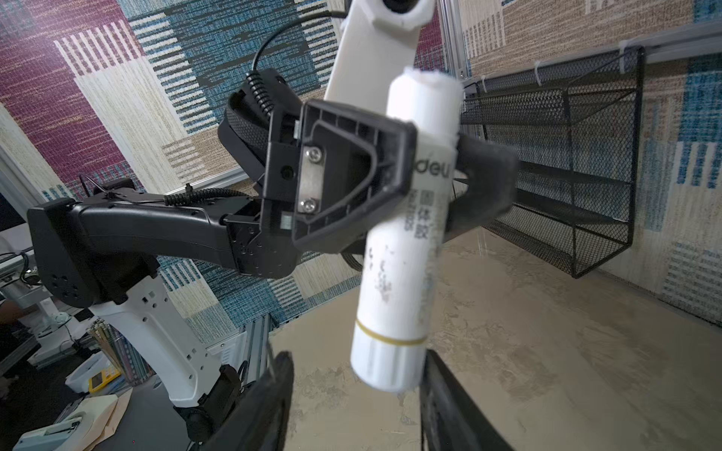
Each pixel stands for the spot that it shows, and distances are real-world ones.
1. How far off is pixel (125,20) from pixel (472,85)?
Pixel (125,20) lies at a distance from pixel (472,85) of about 74.7 centimetres.
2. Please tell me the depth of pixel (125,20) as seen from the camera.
The estimated depth of pixel (125,20) from the camera is 49.5 centimetres.
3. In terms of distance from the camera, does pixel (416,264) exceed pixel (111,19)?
no
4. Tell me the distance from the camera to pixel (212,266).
Pixel (212,266) has a depth from the camera of 68.9 centimetres.
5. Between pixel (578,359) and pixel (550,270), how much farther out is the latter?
From the camera, pixel (550,270) is more distant than pixel (578,359) by 16.5 centimetres.
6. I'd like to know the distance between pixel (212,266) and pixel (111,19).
A string stretched from pixel (212,266) to pixel (111,19) would measure 52.7 centimetres.
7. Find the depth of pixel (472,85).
The z-distance from the camera to pixel (472,85) is 61.9 centimetres.
